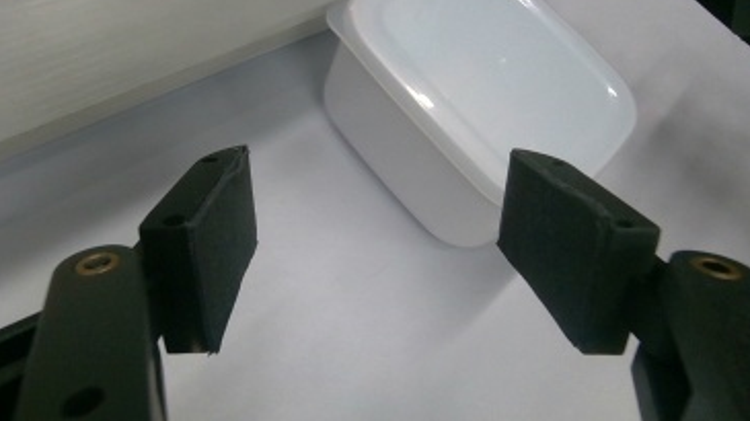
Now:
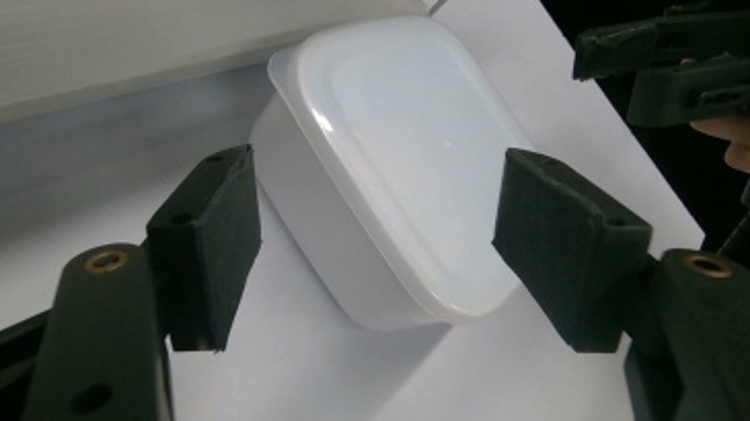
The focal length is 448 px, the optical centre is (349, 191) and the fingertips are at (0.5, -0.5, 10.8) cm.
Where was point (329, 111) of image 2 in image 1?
[388, 48]
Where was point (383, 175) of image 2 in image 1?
[445, 95]
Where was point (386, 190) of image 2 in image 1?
[450, 107]
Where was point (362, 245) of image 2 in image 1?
[435, 163]
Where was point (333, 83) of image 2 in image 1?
[386, 21]
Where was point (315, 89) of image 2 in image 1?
[371, 30]
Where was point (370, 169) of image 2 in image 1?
[433, 91]
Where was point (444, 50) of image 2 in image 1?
out of view
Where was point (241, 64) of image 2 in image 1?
[315, 31]
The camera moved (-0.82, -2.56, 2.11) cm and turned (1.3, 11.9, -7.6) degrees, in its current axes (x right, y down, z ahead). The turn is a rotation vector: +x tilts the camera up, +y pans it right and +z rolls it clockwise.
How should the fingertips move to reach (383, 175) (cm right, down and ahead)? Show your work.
In image 1: (445, 95)
Lens distortion: small
With the camera's turn undone = (445, 95) rotated by (-1.3, -11.9, 7.6) degrees = (361, 115)
Disparity in y = 115 - 175 = -60 px
Pixels from centre = 115 - 191 = -76 px
Depth = (focal length * move down - pixels from centre * move ahead) / disparity = (448 * (-2.56) - (-76) * 2.11) / (-60) = (-1146.88 - (-160.36)) / (-60) = -986.52 / (-60) = 16.4 cm
Right of the camera = (x - centre x) * depth / focal length = (383 - 349) * 16.4 / 448 = 1.2 cm
Down from the camera = (y - centre y) * depth / focal length = (175 - 191) * 16.4 / 448 = -0.6 cm
From the fingertips = (right, down, depth) - fingertips = (1.2, -0.6, 16.4) - (0.5, -0.5, 10.8) = (0.7, -0.1, 5.6) cm
Would closing now pinch that exact spot? no
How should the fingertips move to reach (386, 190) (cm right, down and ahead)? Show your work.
In image 1: (450, 107)
Lens distortion: small
With the camera's turn undone = (450, 107) rotated by (-1.3, -11.9, 7.6) degrees = (365, 127)
Disparity in y = 127 - 190 = -63 px
Pixels from centre = 127 - 191 = -64 px
Depth = (focal length * move down - pixels from centre * move ahead) / disparity = (448 * (-2.56) - (-64) * 2.11) / (-63) = (-1146.88 - (-135.04)) / (-63) = -1011.84 / (-63) = 16.1 cm
Right of the camera = (x - centre x) * depth / focal length = (386 - 349) * 16.1 / 448 = 1.3 cm
Down from the camera = (y - centre y) * depth / focal length = (190 - 191) * 16.1 / 448 = 0.0 cm
From the fingertips = (right, down, depth) - fingertips = (1.3, 0.0, 16.1) - (0.5, -0.5, 10.8) = (0.8, 0.5, 5.3) cm
Would closing now pinch that exact spot? no
